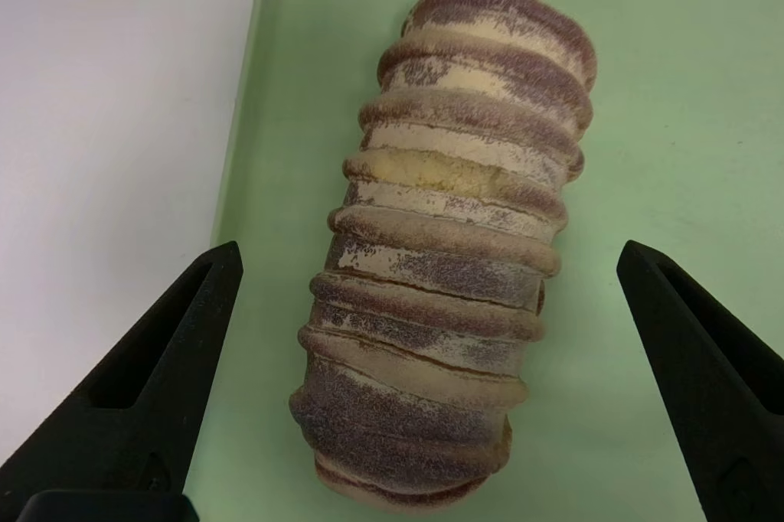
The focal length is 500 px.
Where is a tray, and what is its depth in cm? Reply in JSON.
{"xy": [726, 142], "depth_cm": 15.8}
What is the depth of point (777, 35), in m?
0.156
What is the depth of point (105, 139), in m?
0.198
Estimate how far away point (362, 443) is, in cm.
13.5
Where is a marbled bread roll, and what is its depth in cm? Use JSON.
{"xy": [420, 330], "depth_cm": 12.9}
